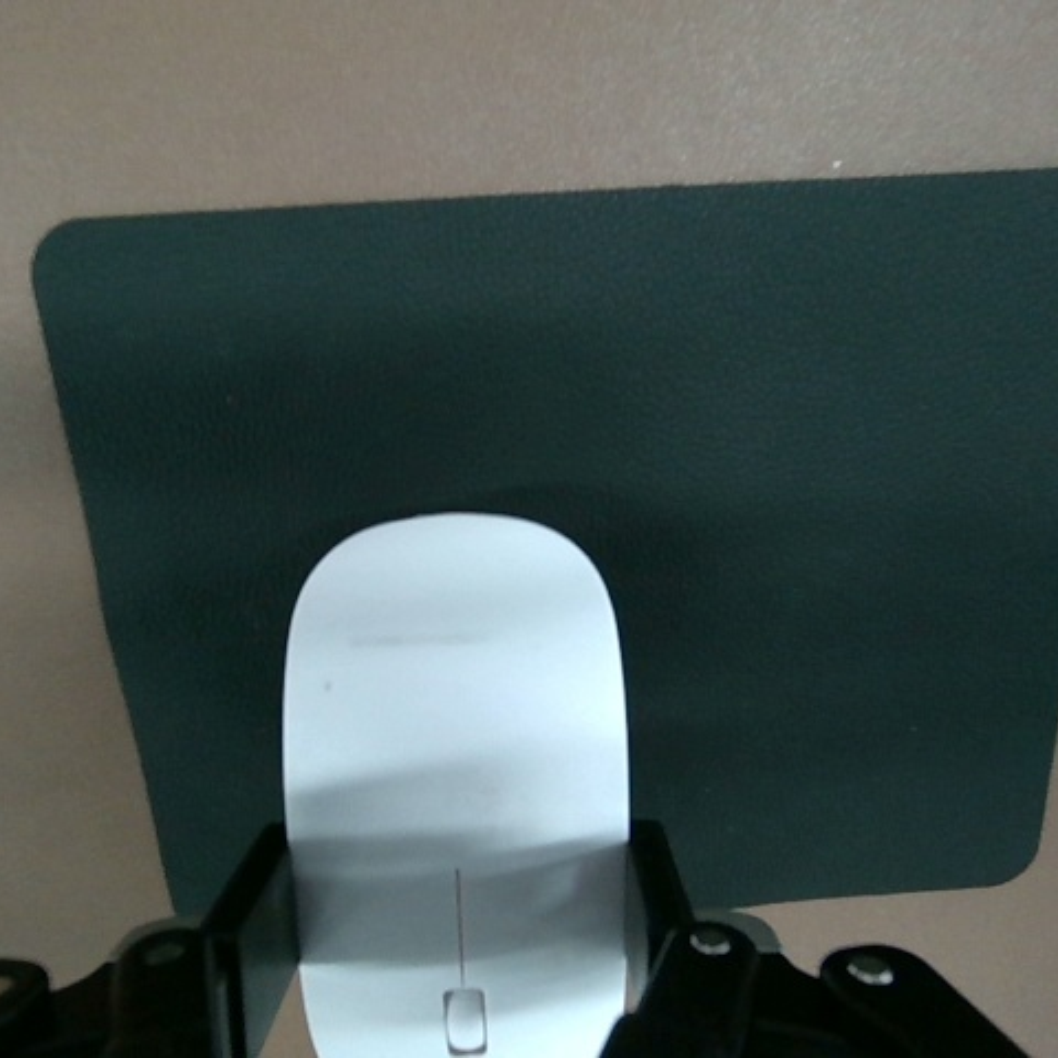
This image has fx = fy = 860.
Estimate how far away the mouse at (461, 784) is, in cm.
14.8
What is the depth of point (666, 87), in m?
0.151
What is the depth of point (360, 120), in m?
0.151
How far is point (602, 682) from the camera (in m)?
0.149
